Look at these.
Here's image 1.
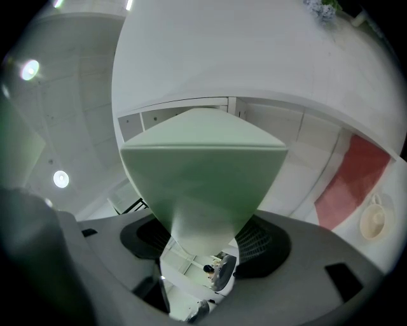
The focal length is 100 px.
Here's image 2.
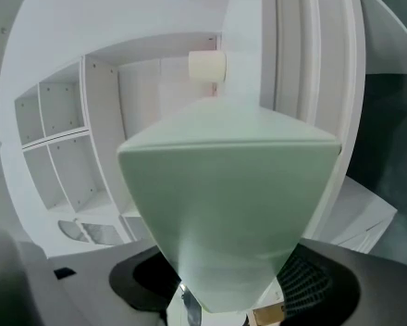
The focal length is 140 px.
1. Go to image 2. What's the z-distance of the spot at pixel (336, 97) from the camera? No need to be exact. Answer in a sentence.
The distance between the lens and the spot at pixel (336, 97) is 4 inches.
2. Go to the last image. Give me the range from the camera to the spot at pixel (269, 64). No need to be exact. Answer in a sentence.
The estimated depth of the spot at pixel (269, 64) from the camera is 4 inches.
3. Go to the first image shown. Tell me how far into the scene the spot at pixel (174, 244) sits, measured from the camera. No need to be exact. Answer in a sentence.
Seen from the camera, the spot at pixel (174, 244) lies at a depth of 88 inches.
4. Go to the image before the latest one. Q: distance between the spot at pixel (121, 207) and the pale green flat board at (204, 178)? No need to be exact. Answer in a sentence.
In the real scene, the spot at pixel (121, 207) and the pale green flat board at (204, 178) are separated by 178 inches, point to point.
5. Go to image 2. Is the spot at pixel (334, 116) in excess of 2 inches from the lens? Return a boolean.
true
